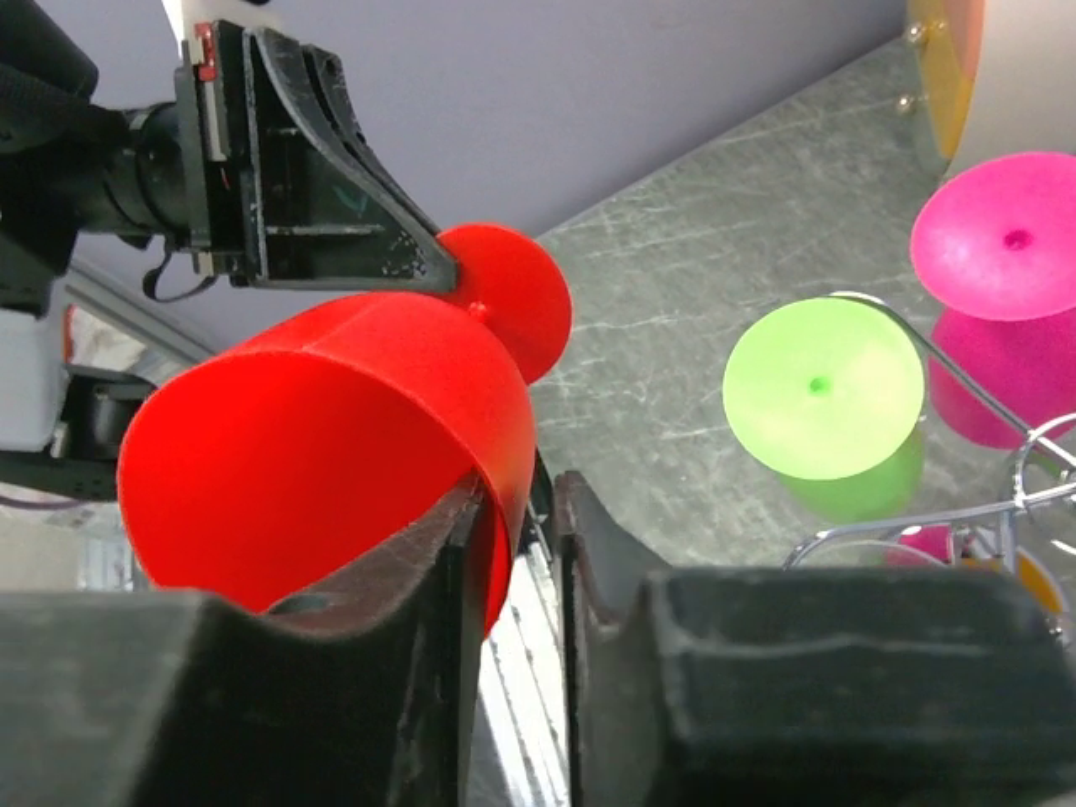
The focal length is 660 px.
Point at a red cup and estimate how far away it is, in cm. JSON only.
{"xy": [300, 446], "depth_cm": 17.1}
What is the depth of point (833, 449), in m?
0.256
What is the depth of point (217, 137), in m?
0.253
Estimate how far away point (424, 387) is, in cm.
12.3
